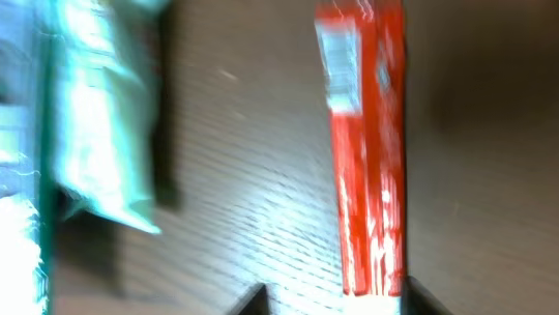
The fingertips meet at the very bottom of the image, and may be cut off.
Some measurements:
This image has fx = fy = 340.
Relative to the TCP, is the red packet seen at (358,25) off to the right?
Yes
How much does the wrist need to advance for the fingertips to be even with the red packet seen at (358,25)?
That'd be 72 mm.
